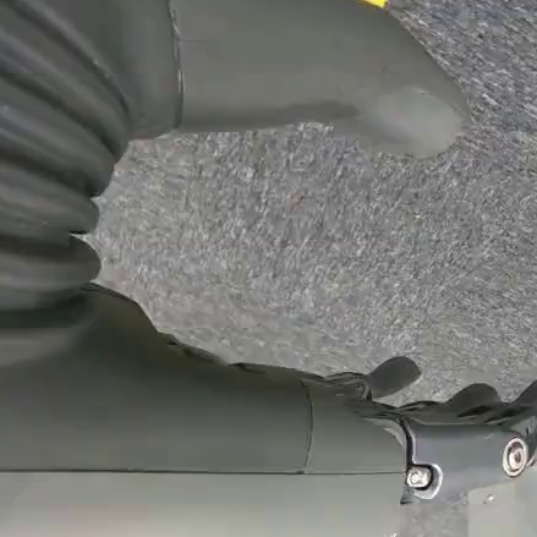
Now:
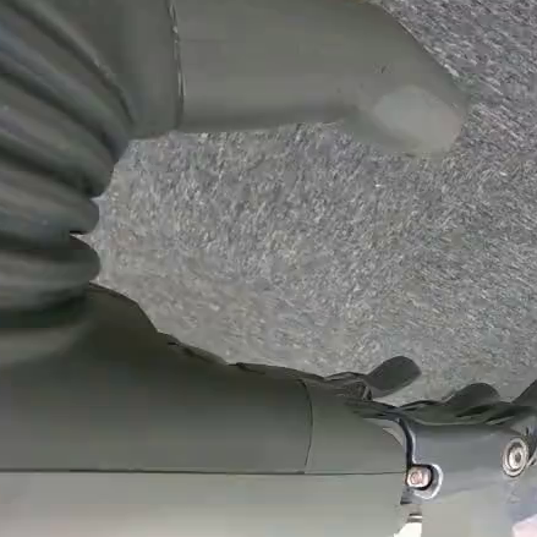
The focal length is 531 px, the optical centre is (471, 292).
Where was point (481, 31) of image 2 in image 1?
[518, 59]
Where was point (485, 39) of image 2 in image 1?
[522, 67]
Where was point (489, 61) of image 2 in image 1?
[527, 88]
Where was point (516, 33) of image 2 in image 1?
out of view
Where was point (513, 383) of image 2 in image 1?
out of view
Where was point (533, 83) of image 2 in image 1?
out of view
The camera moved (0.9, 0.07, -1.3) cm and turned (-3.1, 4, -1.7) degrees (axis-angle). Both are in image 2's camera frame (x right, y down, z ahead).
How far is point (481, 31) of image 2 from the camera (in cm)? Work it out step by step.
Match in image 1: (518, 59)
Lens distortion: small
Without the rotation = (518, 59) rotated by (3.1, -4, 1.7) degrees = (489, 26)
Shift in x = 489 - 481 = 8 px, too small to triangulate
Depth ~ 63.5 cm
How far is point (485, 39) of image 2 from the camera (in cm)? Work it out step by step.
Match in image 1: (522, 67)
Lens distortion: small
Without the rotation = (522, 67) rotated by (3.1, -4, 1.7) degrees = (493, 35)
Shift in x = 493 - 485 = 8 px, too small to triangulate
Depth ~ 64.2 cm
